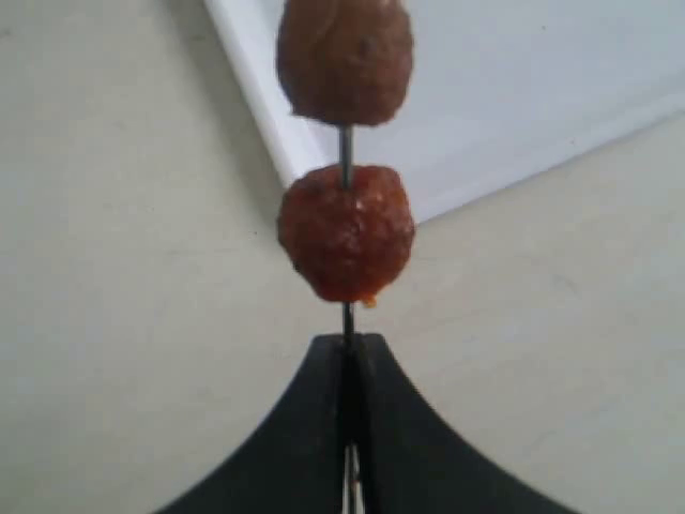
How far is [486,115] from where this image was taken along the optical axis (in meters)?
0.20

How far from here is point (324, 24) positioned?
83 mm

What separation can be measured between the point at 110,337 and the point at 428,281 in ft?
0.39

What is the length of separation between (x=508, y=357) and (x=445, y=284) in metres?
0.04

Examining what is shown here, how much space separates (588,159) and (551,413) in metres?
0.10

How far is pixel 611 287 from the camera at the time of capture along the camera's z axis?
197 millimetres

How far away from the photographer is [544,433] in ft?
0.63

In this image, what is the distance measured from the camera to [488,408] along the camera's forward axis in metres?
0.19

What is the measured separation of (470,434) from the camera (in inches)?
7.59

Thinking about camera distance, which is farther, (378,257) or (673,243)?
(673,243)

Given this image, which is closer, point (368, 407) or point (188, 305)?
point (368, 407)

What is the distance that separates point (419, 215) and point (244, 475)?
136 mm

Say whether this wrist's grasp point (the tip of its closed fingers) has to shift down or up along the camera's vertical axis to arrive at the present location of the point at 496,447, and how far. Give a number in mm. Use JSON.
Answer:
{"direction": "down", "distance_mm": 45}

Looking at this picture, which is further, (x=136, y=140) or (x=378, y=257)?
(x=136, y=140)

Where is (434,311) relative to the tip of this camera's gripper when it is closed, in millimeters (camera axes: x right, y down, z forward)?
(33, -3, 77)

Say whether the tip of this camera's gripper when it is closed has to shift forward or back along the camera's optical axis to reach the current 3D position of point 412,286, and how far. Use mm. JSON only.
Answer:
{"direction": "forward", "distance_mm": 77}

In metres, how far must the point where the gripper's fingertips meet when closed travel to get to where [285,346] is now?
0.08

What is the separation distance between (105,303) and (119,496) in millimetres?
69

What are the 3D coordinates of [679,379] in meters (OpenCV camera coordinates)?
(0.124, 0.053, 0.195)

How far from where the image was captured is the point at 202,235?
0.650 ft

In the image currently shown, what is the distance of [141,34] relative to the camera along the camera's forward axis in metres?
0.20

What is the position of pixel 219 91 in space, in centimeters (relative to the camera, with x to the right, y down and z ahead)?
(-4.6, -5.4, 20.2)

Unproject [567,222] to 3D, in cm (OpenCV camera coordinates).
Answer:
(8.5, -0.4, 19.9)

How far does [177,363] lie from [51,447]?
53mm

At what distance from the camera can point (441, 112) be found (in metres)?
0.20
